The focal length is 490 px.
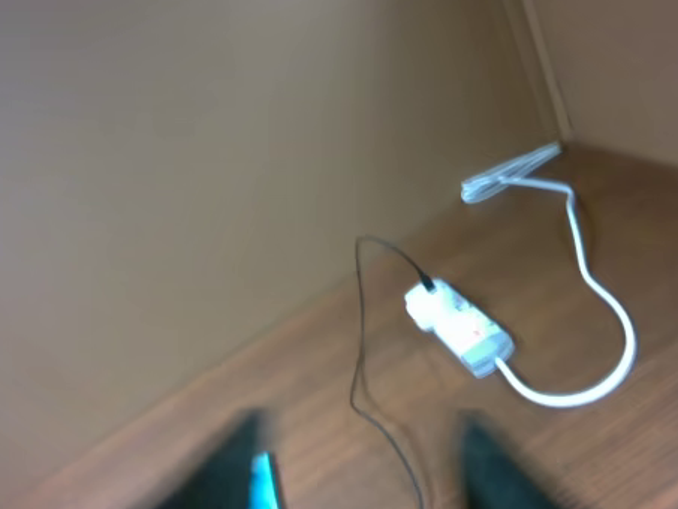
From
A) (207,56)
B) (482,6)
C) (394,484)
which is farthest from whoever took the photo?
(482,6)

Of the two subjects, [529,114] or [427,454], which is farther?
[529,114]

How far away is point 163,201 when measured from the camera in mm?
810

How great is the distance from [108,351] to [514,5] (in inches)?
36.86

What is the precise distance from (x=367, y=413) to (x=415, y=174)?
1.490 feet

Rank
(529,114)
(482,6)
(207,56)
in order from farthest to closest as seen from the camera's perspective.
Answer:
1. (529,114)
2. (482,6)
3. (207,56)

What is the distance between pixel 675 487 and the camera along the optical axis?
0.40 meters

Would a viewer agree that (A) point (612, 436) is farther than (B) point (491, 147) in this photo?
No

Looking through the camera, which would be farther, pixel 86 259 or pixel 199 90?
pixel 86 259

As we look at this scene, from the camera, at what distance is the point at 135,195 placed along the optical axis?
0.80 m

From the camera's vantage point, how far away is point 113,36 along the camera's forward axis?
0.70 meters

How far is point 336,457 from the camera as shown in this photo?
625 mm

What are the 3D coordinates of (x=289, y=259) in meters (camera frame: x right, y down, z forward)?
(-0.090, 0.010, 0.908)

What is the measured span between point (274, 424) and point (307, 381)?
8.2 centimetres

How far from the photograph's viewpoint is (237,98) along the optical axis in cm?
77.5

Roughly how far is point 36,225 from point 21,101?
0.617 feet

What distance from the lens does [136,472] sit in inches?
32.37

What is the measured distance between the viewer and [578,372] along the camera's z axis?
53.4cm

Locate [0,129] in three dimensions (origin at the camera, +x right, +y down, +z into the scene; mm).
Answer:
(-486, -180, 714)

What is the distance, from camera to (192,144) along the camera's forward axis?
2.582 feet

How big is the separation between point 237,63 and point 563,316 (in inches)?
23.60

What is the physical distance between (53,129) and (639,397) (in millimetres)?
837

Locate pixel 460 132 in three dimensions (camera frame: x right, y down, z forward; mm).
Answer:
(227, -227, 892)
